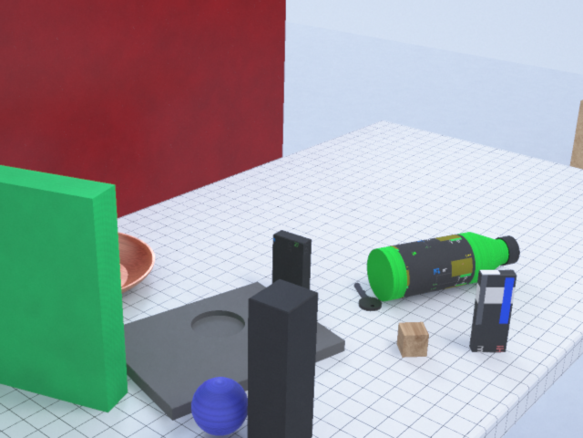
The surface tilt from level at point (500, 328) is 90 deg.
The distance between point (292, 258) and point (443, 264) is 14.7 cm.
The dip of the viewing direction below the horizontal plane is 23 deg.
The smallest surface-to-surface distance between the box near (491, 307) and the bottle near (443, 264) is 8.3 cm.
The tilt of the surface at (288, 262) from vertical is 0 deg.
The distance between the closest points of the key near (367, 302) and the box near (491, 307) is 9.8 cm.
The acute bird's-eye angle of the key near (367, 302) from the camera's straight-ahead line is 23 deg.
